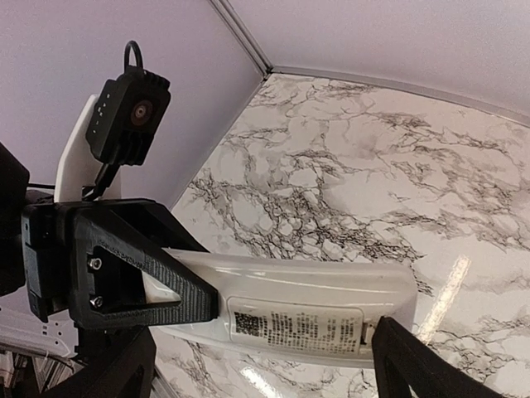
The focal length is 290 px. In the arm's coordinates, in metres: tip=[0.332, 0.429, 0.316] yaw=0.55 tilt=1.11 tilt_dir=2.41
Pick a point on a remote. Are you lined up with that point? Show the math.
Remote: at (306, 286)
Spot straight below the gripper: (284, 342)
Gap right in the picture ~ 0.014 m
Gap up in the picture ~ 0.021 m
Picture right, in the arm's axes = (cos(yaw), sin(yaw)) = (cos(0.55), sin(0.55)) = (0.853, 0.523)
Picture up, in the arm's axes = (-sin(yaw), cos(yaw)) = (-0.523, 0.853)
Move = gap right * picture right + gap up * picture up = 0.014 * (0.853, 0.523) + 0.021 * (-0.523, 0.853) = (0.001, 0.025) m
New position = tip + move = (0.332, 0.429) + (0.001, 0.025) = (0.333, 0.454) m
Length of the move = sqrt(0.001**2 + 0.025**2) = 0.025 m
Lined up (within 0.02 m)? 0.025 >= 0.02, so no
